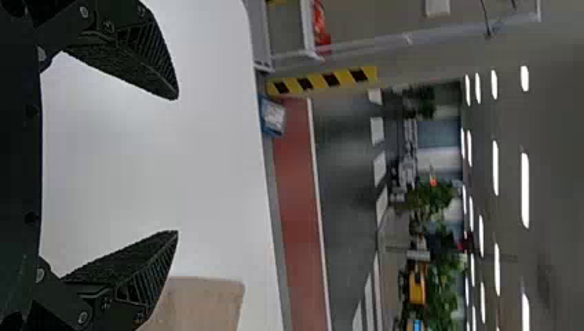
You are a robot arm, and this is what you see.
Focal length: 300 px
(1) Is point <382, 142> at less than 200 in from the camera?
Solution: No
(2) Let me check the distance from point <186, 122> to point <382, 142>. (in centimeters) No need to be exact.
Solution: 789 cm
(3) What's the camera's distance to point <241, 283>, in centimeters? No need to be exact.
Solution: 45 cm
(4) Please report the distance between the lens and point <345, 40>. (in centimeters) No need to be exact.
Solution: 196 cm
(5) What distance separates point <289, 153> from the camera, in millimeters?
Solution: 2600 mm
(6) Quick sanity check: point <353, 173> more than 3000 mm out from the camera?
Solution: Yes
